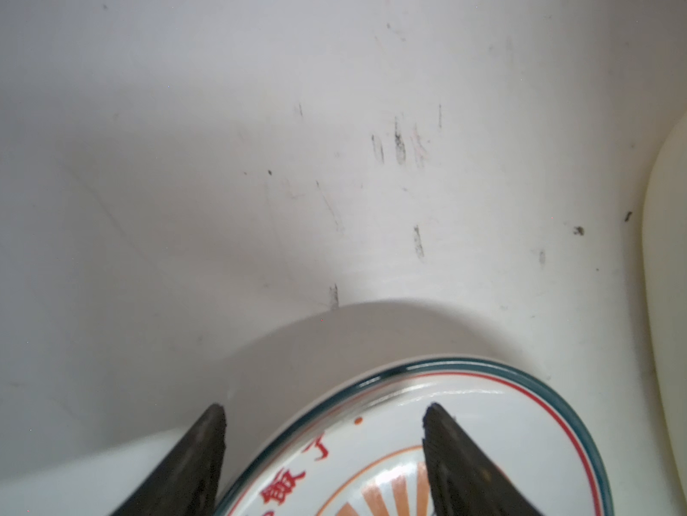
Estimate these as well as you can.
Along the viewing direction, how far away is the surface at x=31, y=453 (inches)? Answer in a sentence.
The camera sees the surface at x=31, y=453 at a depth of 3.3 in.

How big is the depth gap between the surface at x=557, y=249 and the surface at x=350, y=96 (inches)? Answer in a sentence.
From the viewpoint, the surface at x=557, y=249 is farther than the surface at x=350, y=96 by approximately 1.3 in.

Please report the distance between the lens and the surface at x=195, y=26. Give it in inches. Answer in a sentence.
The depth of the surface at x=195, y=26 is 3.5 in.

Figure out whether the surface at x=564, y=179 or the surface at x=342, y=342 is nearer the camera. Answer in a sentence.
Of the surface at x=342, y=342 and the surface at x=564, y=179, the lower depth value goes to the surface at x=342, y=342.

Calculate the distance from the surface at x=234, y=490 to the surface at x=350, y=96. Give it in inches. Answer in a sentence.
From the surface at x=234, y=490 to the surface at x=350, y=96 it is 5.3 in.

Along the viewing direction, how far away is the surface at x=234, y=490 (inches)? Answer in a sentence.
The camera is separated from the surface at x=234, y=490 by 3.8 in.

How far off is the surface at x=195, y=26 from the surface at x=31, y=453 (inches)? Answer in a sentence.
Taking depth into account, the surface at x=31, y=453 and the surface at x=195, y=26 are 5.3 in apart.

